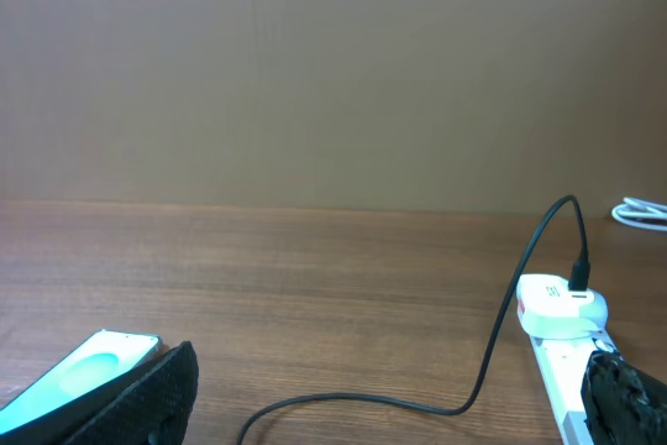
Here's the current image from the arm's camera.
range to the white adapter at 563,314 from gripper tips:
278 millimetres
camera range to the phone:
344 millimetres
the phone L/R:
left
